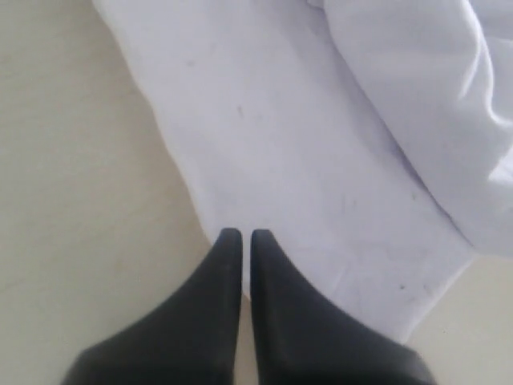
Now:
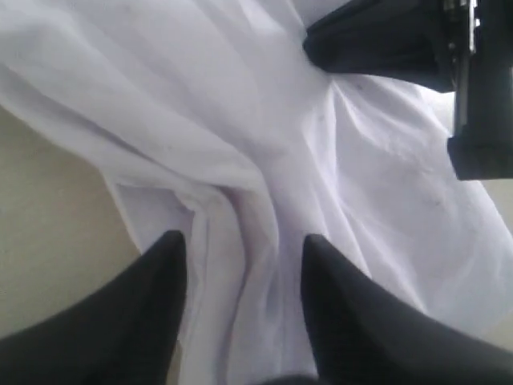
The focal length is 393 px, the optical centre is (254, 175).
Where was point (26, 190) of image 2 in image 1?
[25, 37]
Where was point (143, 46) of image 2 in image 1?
out of view
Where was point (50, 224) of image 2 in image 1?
[50, 75]
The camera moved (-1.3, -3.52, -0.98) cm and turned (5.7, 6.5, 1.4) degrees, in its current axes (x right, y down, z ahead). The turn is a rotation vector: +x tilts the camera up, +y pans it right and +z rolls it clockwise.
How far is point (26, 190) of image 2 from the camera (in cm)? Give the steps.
In image 1: (25, 37)
Lens distortion: small
Without the rotation = (25, 37) rotated by (-5.7, -6.5, -1.4) degrees = (-34, 77)
Parallax in y = 77 − 190 = -113 px
Pixels from centre = 77 − 175 = -98 px
Depth = (focal length × move down − pixels from centre × move ahead) ÷ parallax = (393 × (-3.52) − (-98) × (-0.98)) ÷ (-113) = (-1383.36 − 96.04) ÷ (-113) = -1479.4 ÷ (-113) = 13.1 cm
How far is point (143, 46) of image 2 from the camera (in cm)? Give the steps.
In image 1: out of view, so can't triangulate
Depth ≈ 15.4 cm
